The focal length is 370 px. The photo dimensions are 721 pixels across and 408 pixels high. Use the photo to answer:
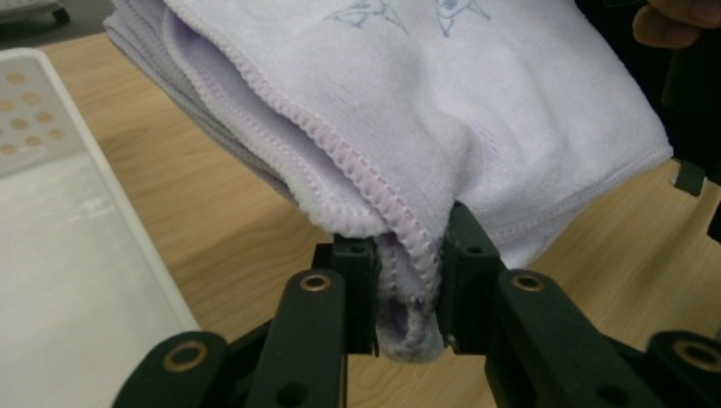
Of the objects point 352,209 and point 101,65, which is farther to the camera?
point 101,65

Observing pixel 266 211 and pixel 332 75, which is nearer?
pixel 332 75

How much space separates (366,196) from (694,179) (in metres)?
0.399

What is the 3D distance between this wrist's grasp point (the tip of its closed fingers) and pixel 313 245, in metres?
0.158

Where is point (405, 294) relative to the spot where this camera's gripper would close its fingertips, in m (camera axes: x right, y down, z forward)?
(0.002, 0.015, -0.021)

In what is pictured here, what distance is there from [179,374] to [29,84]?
0.986ft

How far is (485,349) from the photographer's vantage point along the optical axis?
82mm

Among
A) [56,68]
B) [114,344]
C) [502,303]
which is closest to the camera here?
[502,303]

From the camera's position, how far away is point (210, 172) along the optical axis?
0.980 feet

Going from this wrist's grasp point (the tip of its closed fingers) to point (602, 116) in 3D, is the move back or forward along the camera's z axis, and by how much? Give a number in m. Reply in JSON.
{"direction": "forward", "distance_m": 0.028}

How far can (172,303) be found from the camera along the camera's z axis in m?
0.145

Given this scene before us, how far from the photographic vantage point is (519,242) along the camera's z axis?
0.128m

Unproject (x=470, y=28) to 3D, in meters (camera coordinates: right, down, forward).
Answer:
(0.043, -0.069, 0.144)

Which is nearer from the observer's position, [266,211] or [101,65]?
[266,211]

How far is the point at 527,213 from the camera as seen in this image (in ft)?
0.383

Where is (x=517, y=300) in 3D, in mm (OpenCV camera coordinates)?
(28, 17, 67)

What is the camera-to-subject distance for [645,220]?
30.3 cm

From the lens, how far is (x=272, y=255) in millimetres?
256

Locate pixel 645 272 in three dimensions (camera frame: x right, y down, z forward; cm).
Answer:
(21.0, 5.1, 27.1)

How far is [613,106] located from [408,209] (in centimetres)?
11.7

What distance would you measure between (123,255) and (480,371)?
237mm

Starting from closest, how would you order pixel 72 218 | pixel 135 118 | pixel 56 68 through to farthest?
1. pixel 72 218
2. pixel 135 118
3. pixel 56 68

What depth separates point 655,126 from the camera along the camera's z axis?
0.488 ft

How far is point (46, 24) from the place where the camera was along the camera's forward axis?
4.741ft

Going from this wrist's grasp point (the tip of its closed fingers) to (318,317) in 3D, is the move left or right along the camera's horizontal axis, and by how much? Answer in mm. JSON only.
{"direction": "left", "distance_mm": 17}

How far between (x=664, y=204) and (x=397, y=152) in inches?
13.39

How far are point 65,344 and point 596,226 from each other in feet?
1.215
